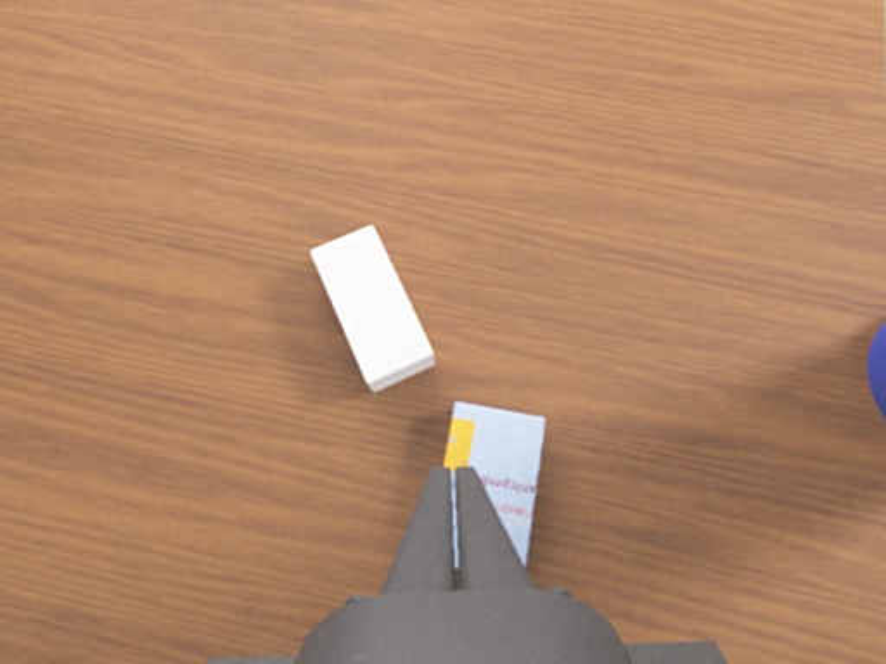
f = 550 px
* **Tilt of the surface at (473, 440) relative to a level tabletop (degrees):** 0
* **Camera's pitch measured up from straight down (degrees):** 17
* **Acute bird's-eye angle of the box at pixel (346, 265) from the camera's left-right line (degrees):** 65
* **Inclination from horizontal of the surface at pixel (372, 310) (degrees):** 0
